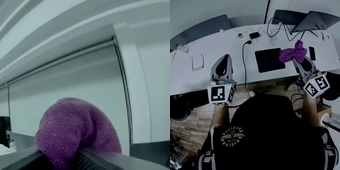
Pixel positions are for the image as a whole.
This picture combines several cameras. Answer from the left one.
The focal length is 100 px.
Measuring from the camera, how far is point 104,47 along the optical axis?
90.3 cm

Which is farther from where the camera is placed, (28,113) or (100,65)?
(28,113)

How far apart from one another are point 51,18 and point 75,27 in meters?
0.238

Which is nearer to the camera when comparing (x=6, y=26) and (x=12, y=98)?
(x=6, y=26)

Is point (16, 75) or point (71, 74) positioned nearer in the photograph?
point (71, 74)

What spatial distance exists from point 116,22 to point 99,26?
0.130m

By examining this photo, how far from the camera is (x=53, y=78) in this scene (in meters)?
1.080

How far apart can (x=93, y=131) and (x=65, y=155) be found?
39 millimetres

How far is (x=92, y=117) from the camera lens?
102mm

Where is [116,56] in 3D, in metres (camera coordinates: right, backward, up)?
(0.272, -0.868, 0.246)

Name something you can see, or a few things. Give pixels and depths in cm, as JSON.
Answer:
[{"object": "cloth", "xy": [75, 136], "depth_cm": 8.3}]

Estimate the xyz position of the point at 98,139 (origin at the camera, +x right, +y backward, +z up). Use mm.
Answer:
(16, -98, -57)

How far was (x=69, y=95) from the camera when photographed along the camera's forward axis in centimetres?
97.9

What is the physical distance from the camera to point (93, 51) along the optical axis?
0.946m

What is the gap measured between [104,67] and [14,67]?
1083 millimetres

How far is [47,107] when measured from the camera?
1.059 meters

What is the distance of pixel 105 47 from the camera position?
35.61 inches

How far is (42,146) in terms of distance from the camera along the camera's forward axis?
0.236ft
